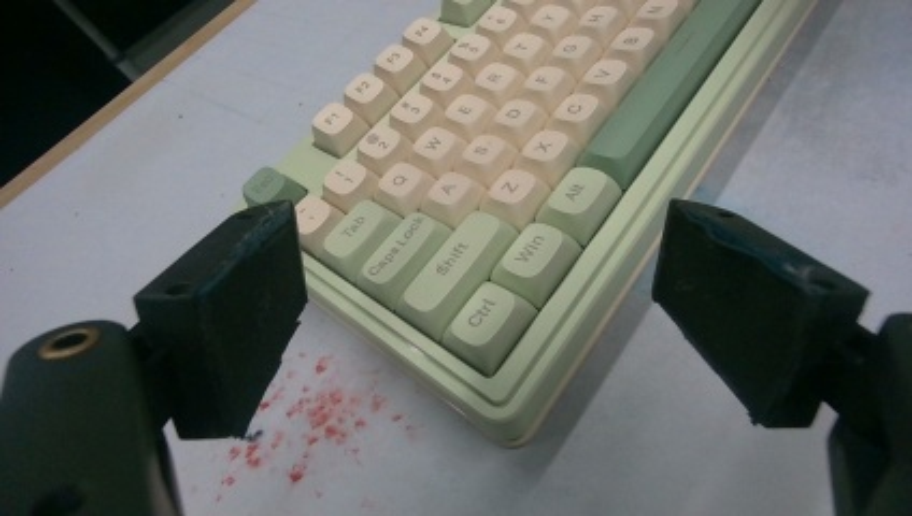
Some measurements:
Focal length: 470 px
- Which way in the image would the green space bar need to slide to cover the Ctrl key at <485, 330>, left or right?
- Left.
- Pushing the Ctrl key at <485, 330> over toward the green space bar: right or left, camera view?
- Right.
